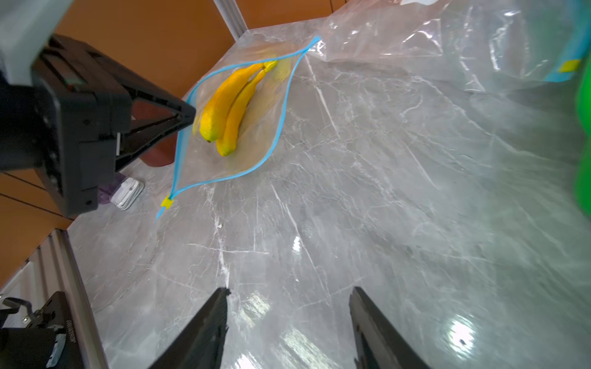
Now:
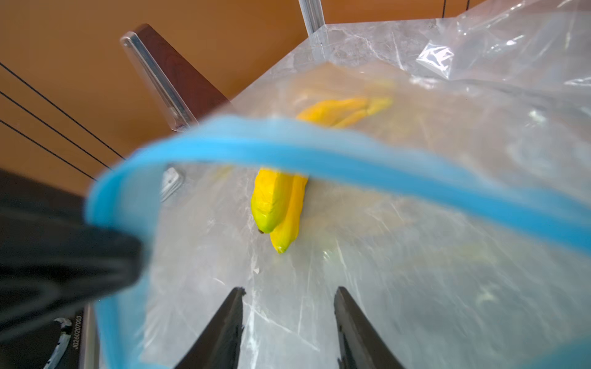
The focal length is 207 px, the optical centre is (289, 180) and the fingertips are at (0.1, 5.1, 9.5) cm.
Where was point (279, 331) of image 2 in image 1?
[241, 254]
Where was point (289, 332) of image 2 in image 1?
[248, 252]
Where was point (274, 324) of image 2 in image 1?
[237, 252]
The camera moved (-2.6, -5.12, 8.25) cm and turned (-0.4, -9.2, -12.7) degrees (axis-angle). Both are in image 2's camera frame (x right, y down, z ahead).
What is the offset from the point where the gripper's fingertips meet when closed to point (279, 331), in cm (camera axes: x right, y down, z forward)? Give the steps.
Same point in image 1: (241, 254)
Lens distortion: small
With the camera's turn undone = (241, 254) rotated by (0.4, 9.2, 12.7) degrees = (261, 242)
Shift in y = 242 - 331 = -89 px
Pixels from centre = 242 - 180 = 62 px
Depth = (focal length · move down - pixels from centre · move ahead) / shift = (207 · (-5.12) - 62 · 8.25) / (-89) = (-1059.84 - 511.5) / (-89) = -1571.34 / (-89) = 17.7 cm
Right of the camera ≈ -0.8 cm
Down from the camera ≈ 12.1 cm
From the fingertips = (right, down, depth) - fingertips = (-0.8, 12.1, 17.7) - (0.1, 5.1, 9.5) = (-0.9, 7.0, 8.2) cm
Between the fingers? no
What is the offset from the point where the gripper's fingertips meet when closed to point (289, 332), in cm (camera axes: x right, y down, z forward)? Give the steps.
Same point in image 1: (248, 252)
Lens distortion: small
With the camera's turn undone = (248, 252) rotated by (0.4, 9.2, 12.7) degrees = (267, 242)
Shift in y = 242 - 332 = -90 px
Pixels from centre = 242 - 180 = 62 px
Depth = (focal length · move down - pixels from centre · move ahead) / shift = (207 · (-5.12) - 62 · 8.25) / (-90) = (-1059.84 - 511.5) / (-90) = -1571.34 / (-90) = 17.5 cm
Right of the camera ≈ 0.0 cm
Down from the camera ≈ 12.0 cm
From the fingertips = (right, down, depth) - fingertips = (0.0, 12.0, 17.5) - (0.1, 5.1, 9.5) = (-0.1, 6.9, 8.0) cm
Between the fingers? no
